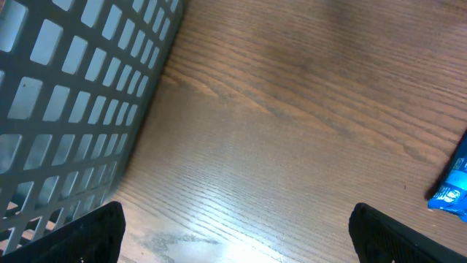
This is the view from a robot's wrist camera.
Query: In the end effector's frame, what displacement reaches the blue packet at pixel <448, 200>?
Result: right by 24.2 centimetres, down by 11.4 centimetres and forward by 13.5 centimetres
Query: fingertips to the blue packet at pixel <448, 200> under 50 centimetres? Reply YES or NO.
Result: YES
